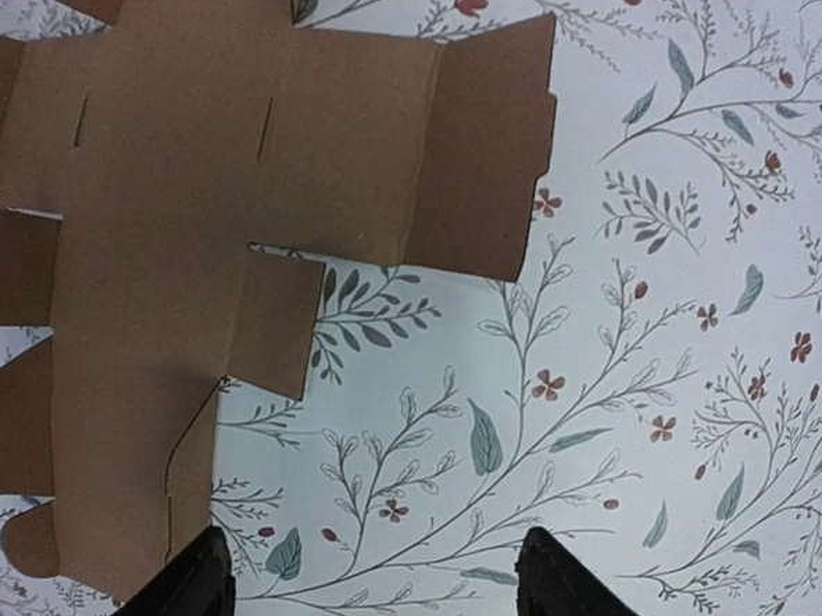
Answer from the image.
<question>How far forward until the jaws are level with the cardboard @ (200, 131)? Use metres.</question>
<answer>0.15 metres</answer>
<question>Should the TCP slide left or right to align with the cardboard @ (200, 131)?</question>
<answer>Left</answer>
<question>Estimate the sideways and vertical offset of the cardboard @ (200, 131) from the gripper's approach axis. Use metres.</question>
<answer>Left 0.08 metres, up 0.08 metres</answer>
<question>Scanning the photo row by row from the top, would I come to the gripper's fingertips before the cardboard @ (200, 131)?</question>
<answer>No</answer>
